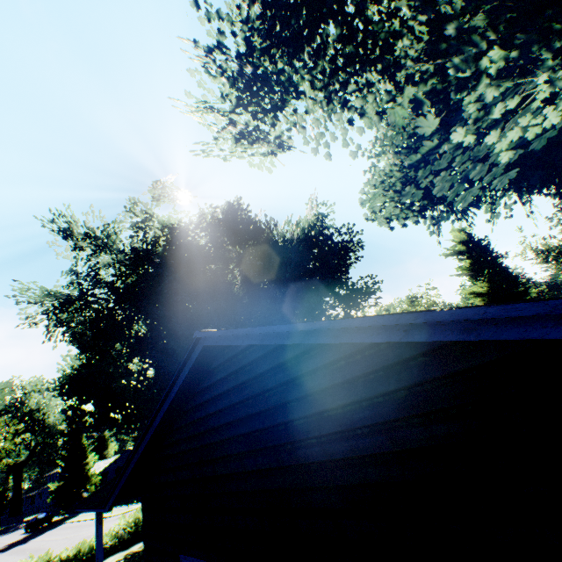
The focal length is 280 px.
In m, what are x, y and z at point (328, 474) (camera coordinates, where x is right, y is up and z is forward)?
(0.52, -2.09, 3.04)

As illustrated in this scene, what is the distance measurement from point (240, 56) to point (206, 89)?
116 inches

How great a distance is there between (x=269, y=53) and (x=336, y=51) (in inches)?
74.7

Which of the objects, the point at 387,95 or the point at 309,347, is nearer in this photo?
the point at 309,347

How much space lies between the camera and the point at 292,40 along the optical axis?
872 cm

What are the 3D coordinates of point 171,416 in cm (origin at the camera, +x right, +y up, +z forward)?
(-217, -269, 558)

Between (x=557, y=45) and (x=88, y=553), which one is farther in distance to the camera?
(x=88, y=553)

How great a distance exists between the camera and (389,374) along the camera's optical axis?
265 cm

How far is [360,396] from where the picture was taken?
2.85 metres

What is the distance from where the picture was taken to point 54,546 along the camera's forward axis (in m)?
23.9

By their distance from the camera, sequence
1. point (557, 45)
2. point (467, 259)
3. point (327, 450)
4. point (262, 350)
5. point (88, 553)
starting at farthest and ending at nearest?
point (467, 259) > point (88, 553) > point (557, 45) > point (262, 350) > point (327, 450)

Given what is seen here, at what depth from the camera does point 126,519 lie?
18.4 metres

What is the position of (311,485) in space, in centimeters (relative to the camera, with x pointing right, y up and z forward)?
(34, -232, 319)

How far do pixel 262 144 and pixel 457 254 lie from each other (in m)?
36.0

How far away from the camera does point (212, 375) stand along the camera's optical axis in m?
4.96

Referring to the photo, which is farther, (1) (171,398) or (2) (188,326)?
(2) (188,326)

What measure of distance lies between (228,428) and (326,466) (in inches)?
76.8

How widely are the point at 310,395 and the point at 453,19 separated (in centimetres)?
663

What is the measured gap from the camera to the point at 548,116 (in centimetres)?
581

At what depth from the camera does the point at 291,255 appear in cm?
2095

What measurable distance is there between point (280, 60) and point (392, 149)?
6.90 meters

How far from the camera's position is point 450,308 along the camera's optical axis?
179 cm

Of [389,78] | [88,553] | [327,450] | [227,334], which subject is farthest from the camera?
[88,553]
